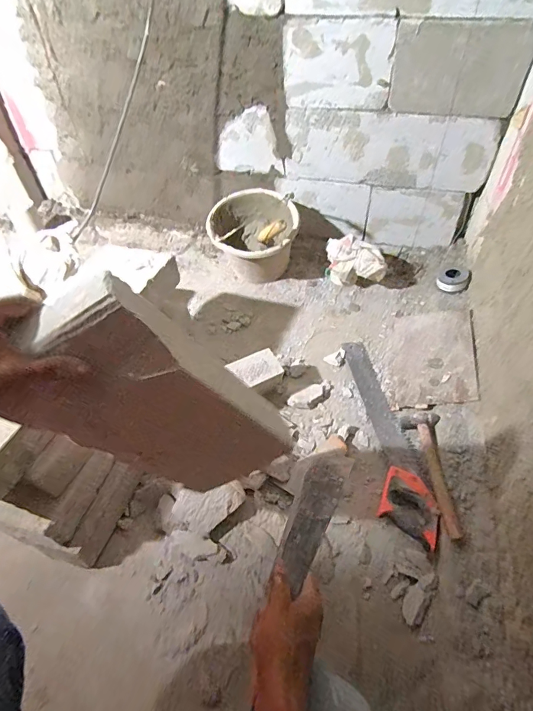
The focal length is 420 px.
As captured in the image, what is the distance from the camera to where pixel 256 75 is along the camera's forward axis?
1134 mm

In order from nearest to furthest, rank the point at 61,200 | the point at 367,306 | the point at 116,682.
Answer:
1. the point at 116,682
2. the point at 367,306
3. the point at 61,200

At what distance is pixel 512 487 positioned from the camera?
28.17 inches

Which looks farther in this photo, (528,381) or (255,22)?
(255,22)

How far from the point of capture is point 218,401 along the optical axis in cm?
92.2

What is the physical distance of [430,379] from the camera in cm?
103.3

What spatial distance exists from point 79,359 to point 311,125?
3.546ft

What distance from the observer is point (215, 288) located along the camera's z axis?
1.348 metres

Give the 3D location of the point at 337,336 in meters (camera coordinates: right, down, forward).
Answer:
(0.203, -0.054, 1.198)

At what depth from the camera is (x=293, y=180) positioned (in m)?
1.316

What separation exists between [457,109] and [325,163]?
1.207 ft

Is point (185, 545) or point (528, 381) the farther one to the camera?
point (185, 545)

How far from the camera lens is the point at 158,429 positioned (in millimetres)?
867

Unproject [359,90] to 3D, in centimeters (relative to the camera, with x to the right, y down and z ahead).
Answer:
(24.6, -70.1, 110.1)

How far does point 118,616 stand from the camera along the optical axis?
756 millimetres

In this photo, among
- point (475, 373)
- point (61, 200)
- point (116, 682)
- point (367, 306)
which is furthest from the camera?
point (61, 200)

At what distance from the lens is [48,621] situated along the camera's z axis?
74.9 cm

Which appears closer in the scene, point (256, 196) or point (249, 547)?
point (249, 547)

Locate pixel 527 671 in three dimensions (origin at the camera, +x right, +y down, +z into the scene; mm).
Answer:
(364, 440, 581)

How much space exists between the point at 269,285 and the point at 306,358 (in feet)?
1.109

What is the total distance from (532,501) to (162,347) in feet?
2.023

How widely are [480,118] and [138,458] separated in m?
1.177

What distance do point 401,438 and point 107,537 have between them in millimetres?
665
